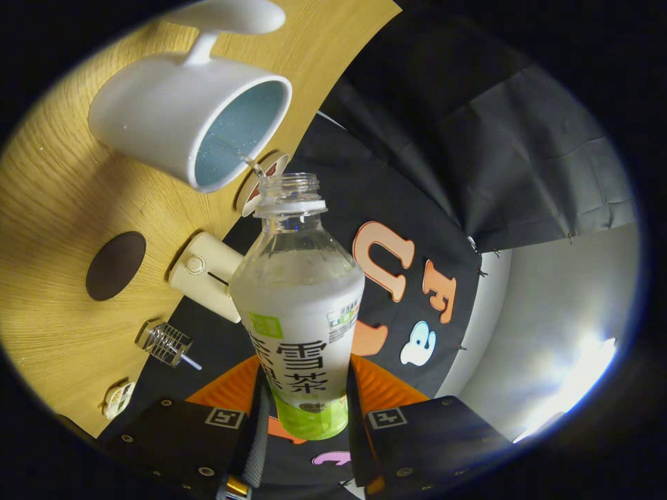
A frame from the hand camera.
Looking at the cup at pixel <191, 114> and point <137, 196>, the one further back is point <137, 196>.
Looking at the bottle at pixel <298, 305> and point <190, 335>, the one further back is point <190, 335>.
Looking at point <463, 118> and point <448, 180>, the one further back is point <448, 180>.
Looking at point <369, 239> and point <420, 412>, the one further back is point <369, 239>.
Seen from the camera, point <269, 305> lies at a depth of 2.8 inches.
